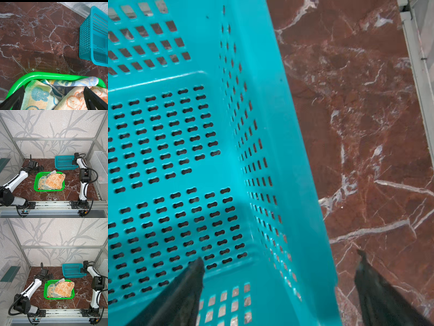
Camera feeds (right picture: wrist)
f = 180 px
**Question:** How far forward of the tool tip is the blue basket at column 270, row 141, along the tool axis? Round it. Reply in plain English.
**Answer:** Along the tool axis, the blue basket at column 270, row 141 sits beyond the tool tip by 1 centimetre.

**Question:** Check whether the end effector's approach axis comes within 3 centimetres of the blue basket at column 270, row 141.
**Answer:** No.

